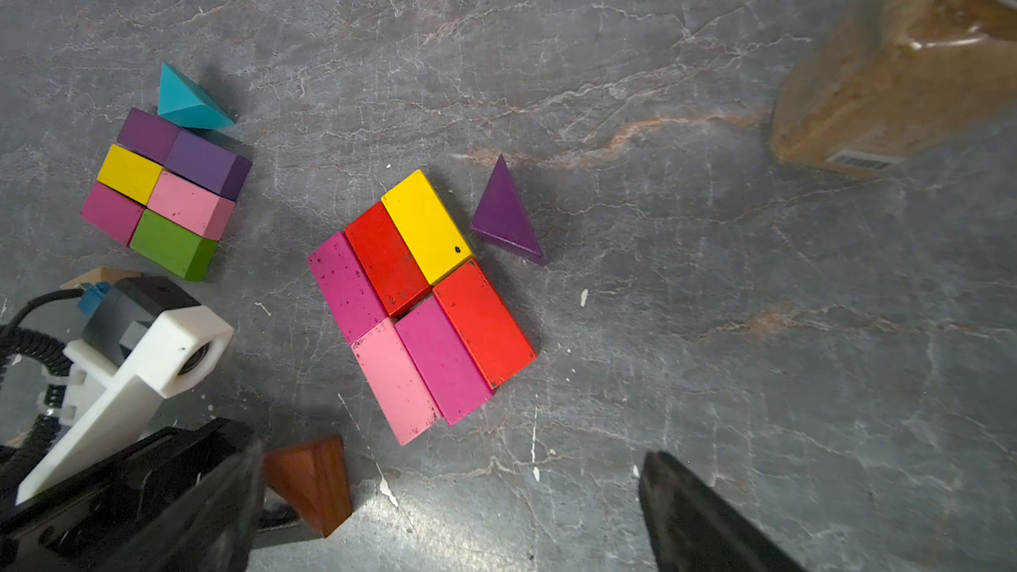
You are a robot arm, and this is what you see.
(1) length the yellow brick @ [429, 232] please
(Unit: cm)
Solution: 6.0cm.
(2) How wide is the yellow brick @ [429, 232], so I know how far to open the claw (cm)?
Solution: 3.0cm.
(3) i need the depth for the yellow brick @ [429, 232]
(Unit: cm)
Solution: 23.5cm.
